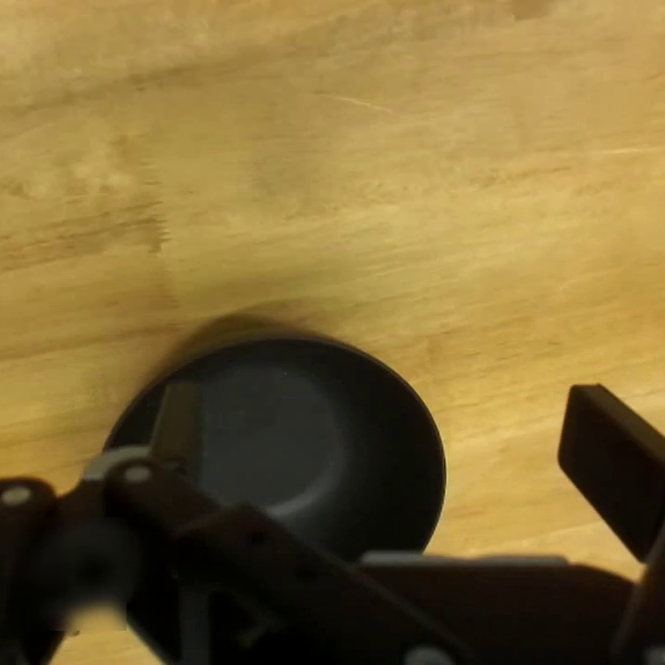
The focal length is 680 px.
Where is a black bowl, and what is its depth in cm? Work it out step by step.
Pixel: (308, 424)
Opposite edges: (173, 373), (444, 497)
Apparent size = sqrt((444 - 173)**2 + (497 - 373)**2) = 298 px
Actual size ~ 15.8 cm
Distance from the camera = focal length * actual size / apparent size = 680 * 15.8 / 298 = 36.1 cm
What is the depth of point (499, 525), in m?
0.435
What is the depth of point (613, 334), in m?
0.398
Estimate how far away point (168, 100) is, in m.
0.324
